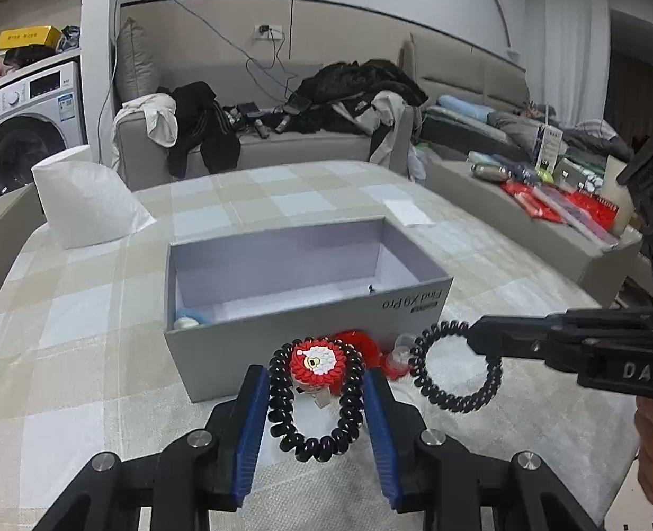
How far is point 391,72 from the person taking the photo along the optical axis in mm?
1444

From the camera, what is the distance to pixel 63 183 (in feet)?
0.96

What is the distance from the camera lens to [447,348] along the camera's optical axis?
238 mm

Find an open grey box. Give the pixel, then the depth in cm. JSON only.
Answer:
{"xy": [261, 339], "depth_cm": 17.2}

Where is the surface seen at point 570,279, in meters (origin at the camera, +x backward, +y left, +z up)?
(-0.345, -0.323, -0.009)

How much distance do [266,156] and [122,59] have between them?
0.82 metres

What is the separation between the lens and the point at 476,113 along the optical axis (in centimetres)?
188.1

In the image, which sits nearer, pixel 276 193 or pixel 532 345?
pixel 532 345

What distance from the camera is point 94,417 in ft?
0.51

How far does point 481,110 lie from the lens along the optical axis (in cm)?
191.6

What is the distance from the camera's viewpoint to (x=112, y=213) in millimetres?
346

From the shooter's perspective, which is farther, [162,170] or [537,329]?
[162,170]

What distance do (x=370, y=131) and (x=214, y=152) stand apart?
0.73 m

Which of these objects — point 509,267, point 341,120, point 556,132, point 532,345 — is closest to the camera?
point 532,345

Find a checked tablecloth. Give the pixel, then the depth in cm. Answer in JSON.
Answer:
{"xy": [65, 318], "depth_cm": 22.9}

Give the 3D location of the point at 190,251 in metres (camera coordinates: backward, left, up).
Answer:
(-0.227, 0.100, 0.012)

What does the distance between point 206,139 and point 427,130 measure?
1561 millimetres

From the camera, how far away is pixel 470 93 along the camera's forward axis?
2256mm

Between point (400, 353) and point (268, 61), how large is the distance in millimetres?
1881

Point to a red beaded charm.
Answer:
(316,403)
